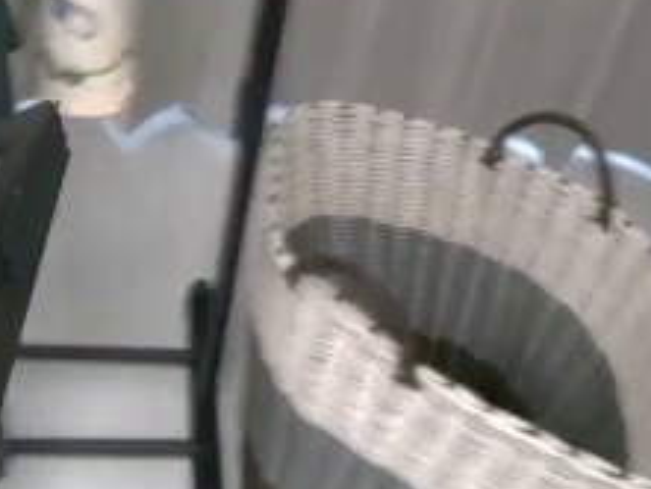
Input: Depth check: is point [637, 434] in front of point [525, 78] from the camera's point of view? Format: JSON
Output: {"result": true}
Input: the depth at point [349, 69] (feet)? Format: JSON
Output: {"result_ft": 5.2}
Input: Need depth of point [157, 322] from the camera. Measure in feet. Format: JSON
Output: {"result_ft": 4.3}
